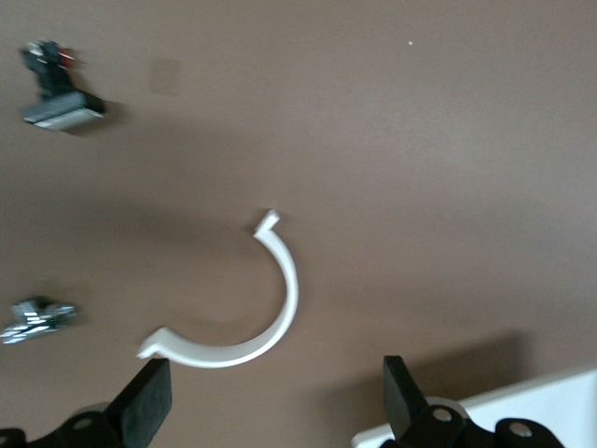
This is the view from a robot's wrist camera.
Okay, point (229, 353) versus point (248, 71): which one's closer to the camera?
Point (248, 71) sits closer.
Point (243, 273) is how far from the camera?
Around 0.359 metres.
Which is further off, point (549, 343) or point (34, 316)?
Point (549, 343) is further.
Give me the depth of point (264, 421).
Point (264, 421) sits about 0.411 metres away.
What depth does the camera see point (25, 351) at?
Its depth is about 0.361 metres.
Tell me how far it is between point (229, 353) and point (248, 71).
Straight line: 0.274 metres.
